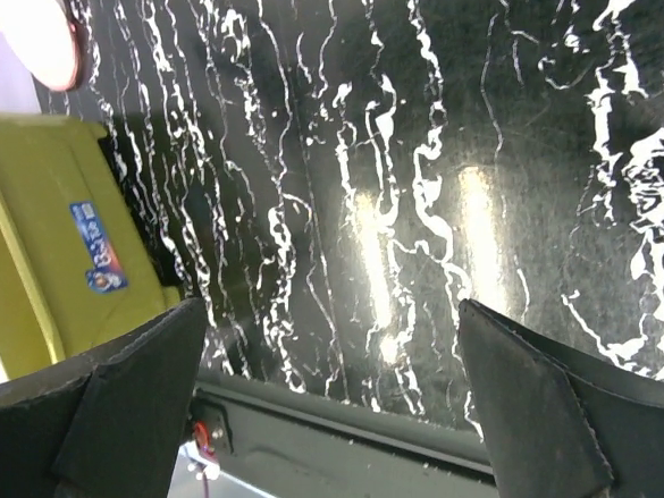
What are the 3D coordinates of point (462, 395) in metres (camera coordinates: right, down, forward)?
(0.105, 0.118, 0.355)

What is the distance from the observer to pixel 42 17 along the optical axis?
599mm

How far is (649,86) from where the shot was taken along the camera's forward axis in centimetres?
23.4

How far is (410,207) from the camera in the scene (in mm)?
345

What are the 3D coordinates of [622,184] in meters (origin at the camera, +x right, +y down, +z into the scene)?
(0.167, -0.037, 0.252)

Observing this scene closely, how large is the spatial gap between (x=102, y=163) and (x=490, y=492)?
0.604 metres

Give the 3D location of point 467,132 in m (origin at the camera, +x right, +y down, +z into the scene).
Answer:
(0.092, -0.080, 0.303)

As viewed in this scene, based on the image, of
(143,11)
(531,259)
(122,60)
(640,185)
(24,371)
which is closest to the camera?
(640,185)

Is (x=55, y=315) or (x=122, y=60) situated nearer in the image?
(x=55, y=315)

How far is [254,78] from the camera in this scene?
418mm

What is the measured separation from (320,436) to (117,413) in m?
0.427

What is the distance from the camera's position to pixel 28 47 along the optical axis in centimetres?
64.3

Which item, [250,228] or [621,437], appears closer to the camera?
[621,437]

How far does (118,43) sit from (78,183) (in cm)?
18.4

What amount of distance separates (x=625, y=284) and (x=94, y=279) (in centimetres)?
53.5

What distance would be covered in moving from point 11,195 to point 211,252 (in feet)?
0.779

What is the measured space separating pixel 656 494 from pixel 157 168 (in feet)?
1.925

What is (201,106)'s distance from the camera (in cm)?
47.7

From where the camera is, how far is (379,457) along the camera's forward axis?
430mm

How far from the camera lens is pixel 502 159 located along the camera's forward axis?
29.2 cm

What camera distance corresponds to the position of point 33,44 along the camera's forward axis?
0.634 m

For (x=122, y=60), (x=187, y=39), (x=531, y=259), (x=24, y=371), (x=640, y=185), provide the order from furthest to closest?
1. (x=24, y=371)
2. (x=122, y=60)
3. (x=187, y=39)
4. (x=531, y=259)
5. (x=640, y=185)

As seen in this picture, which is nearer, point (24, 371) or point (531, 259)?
point (531, 259)
